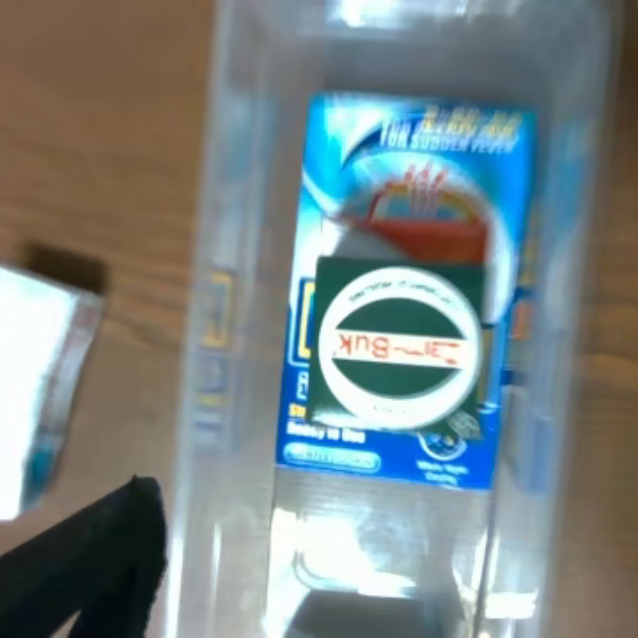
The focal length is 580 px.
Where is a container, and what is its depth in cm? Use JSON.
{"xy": [316, 555], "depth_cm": 30.5}
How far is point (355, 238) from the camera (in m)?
0.263
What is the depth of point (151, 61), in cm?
30.3
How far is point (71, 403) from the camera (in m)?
0.312
